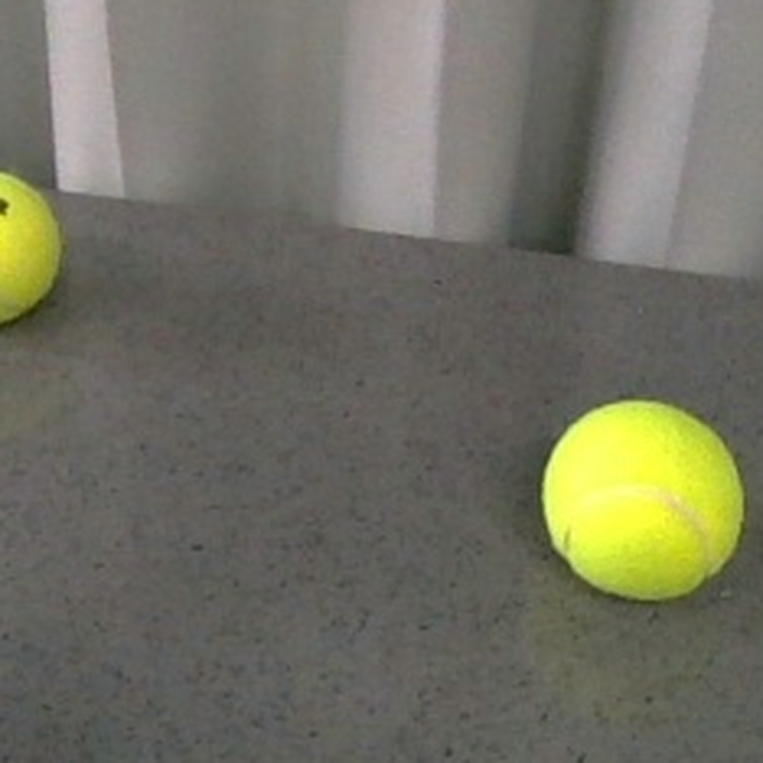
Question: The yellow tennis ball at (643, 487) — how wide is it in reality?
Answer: 6.6 centimetres

